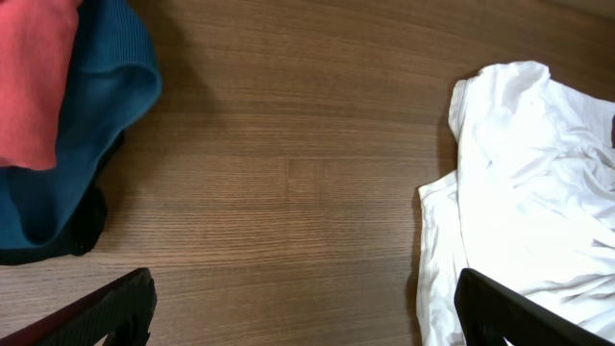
### Forward gap along the gripper's pointing direction between gripper tips and the cloth located at (x=520, y=210)? Answer in a sentence.
Only counting the approach direction, the cloth located at (x=520, y=210) is forward of the fingertip plane by 26.9 cm.

### Which way is the fabric located at (x=36, y=22), left or right of the gripper jaws? Answer in a sentence.
In the photo, the fabric located at (x=36, y=22) is found to the left of the gripper.

### My fingers vs the cloth located at (x=520, y=210): how far apart, left to right? Answer in a sentence.
Measured left/right from the fingertips, the cloth located at (x=520, y=210) sits 27.5 cm right.

### After going 8 cm forward, am I still short of the fabric located at (x=36, y=22)? Answer yes or no.
Yes.

### The fabric located at (x=36, y=22) relative to the end effector axis, up/down, as seen from the wrist camera? Answer in a sentence.
The gripper-frame vertical offset from the gripper line to the fabric located at (x=36, y=22) comes out to 7.2 cm up.

